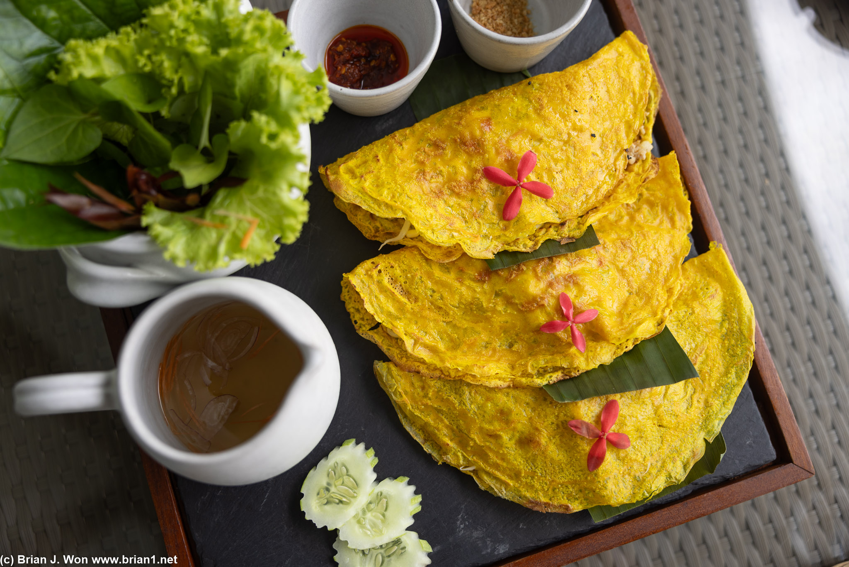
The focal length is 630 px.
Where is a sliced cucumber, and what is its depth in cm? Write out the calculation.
Location: (339, 485)
Edges: (312, 521), (365, 446)
Apparent size = √((365 − 312)² + (521 − 446)²) = 92 px
True size ≈ 4.6 cm
Depth = focal length × true size ÷ apparent size = 630 × 4.6 ÷ 92 = 31.5 cm
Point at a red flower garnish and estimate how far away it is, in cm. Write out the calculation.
Location: (601, 435)
Edges: (590, 471), (612, 399)
Apparent size = √((612 − 590)² + (471 − 399)²) = 75 px
True size ≈ 3.8 cm
Depth = focal length × true size ÷ apparent size = 630 × 3.8 ÷ 75 = 31.9 cm
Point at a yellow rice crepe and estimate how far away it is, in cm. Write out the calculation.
Location: (540, 427)
Edges: (438, 460), (751, 360)
Apparent size = √((751 − 438)² + (460 − 360)²) = 329 px
True size ≈ 17.0 cm
Depth = focal length × true size ÷ apparent size = 630 × 17.0 ÷ 329 = 32.6 cm
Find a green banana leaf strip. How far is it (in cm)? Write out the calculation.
Location: (630, 371)
Edges: (550, 394), (686, 355)
Apparent size = √((686 − 550)² + (394 − 355)²) = 141 px
True size ≈ 7.2 cm
Depth = focal length × true size ÷ apparent size = 630 × 7.2 ÷ 141 = 32.2 cm
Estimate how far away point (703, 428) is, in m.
0.333
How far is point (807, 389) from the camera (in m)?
0.421
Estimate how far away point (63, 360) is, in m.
0.390
